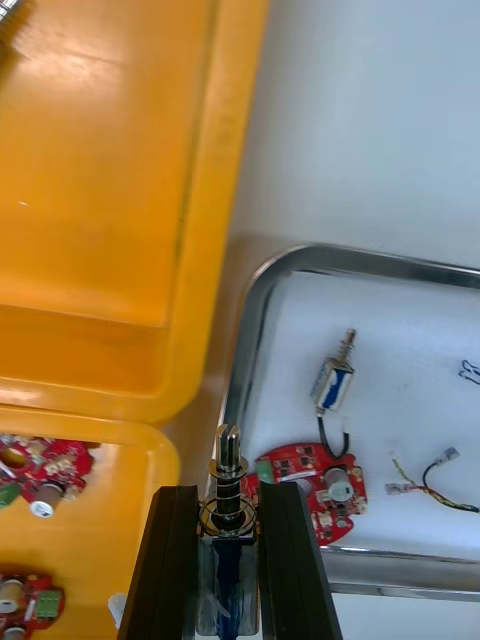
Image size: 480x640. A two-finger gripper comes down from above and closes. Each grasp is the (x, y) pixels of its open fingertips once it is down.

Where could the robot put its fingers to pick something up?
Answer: [[299, 378], [352, 392]]

